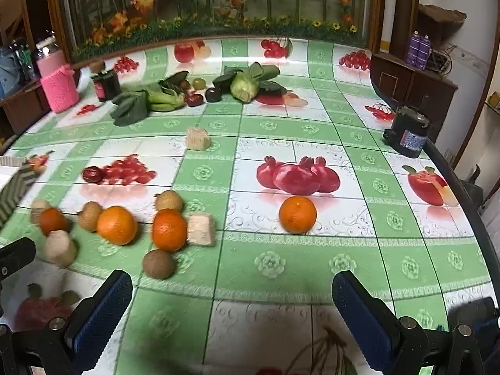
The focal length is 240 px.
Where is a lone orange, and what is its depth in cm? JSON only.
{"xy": [297, 213], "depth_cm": 17.8}
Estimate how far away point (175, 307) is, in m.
0.15
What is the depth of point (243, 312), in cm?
14.8
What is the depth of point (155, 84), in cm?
39.0
